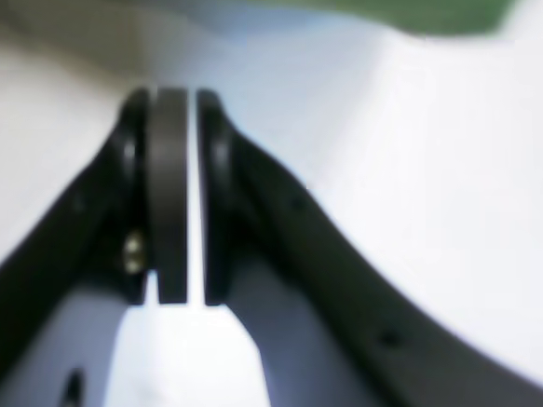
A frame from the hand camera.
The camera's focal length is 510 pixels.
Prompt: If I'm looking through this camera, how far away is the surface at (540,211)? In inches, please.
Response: roughly 8.8 in

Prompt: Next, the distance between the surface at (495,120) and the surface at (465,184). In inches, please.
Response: roughly 1.0 in

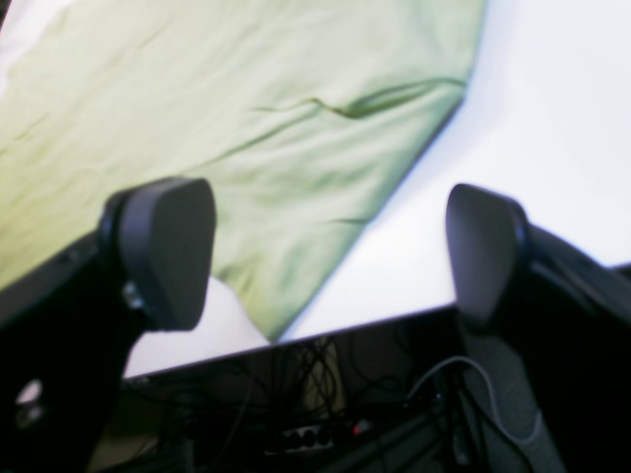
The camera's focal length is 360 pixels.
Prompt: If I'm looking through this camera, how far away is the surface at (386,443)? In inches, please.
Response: roughly 18.3 in

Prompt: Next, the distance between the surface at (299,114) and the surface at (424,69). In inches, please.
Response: roughly 2.6 in

